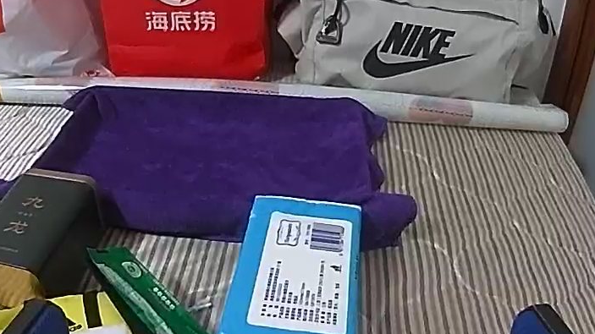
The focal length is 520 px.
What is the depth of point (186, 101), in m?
0.620
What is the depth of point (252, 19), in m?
0.667
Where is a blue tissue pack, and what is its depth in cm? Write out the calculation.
Location: (290, 311)
Edges: (227, 292), (358, 305)
Size in pixels = sqrt((358 - 227)**2 + (305 - 292)**2) = 132 px
Real size ~ 8.9 cm
Distance from the camera = focal length * real size / size in pixels = 520 * 8.9 / 132 = 35.1 cm
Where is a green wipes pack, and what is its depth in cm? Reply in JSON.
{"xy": [163, 326], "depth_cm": 34.1}
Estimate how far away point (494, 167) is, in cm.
58.3
